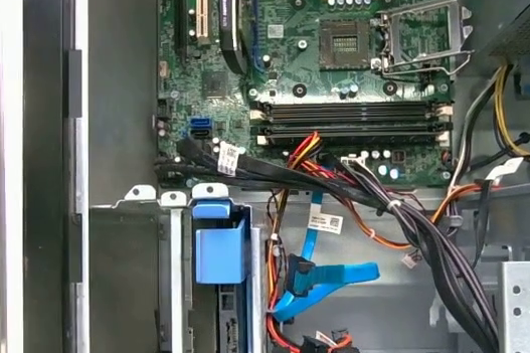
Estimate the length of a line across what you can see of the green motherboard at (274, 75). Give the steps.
Actual span: about 24.0 cm
Edge pixels: (159, 74), (450, 77)
Apparent span = sqrt((450 - 159)^2 + (77 - 74)^2) = 291 px
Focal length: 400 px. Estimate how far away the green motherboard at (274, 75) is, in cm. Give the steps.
Distance from the camera = focal length * actual span / apparent span = 400 * 24.0 / 291 = 33.0 cm
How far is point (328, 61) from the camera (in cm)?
33.0
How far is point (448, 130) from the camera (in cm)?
30.7
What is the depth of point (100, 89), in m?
0.225
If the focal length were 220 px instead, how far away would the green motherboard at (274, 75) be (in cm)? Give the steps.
Distance from the camera = focal length * actual span / apparent span = 220 * 24.0 / 291 = 18.1 cm
